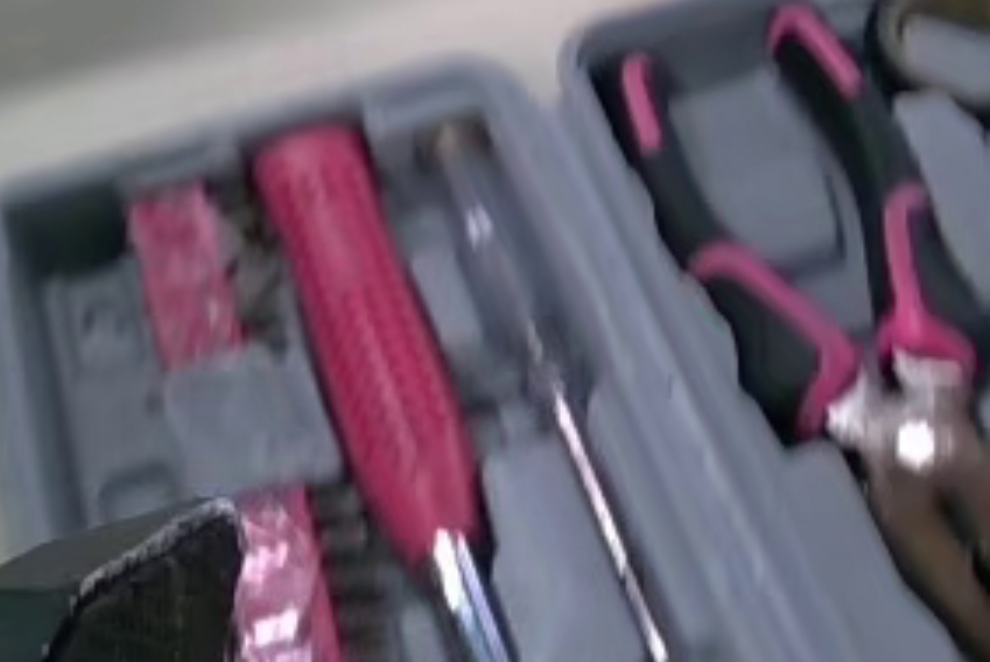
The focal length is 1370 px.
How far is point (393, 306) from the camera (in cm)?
26.8
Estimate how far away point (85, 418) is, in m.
0.268
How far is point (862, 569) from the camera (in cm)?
23.1
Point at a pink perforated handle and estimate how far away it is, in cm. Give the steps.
Location: (386, 376)
Edges: (320, 359), (423, 325)
Apparent size = sqrt((423 - 320)^2 + (359 - 325)^2) = 108 px
Physical size: about 2.1 cm
Distance = focal length * physical size / apparent size = 1370 * 2.1 / 108 = 26.6 cm
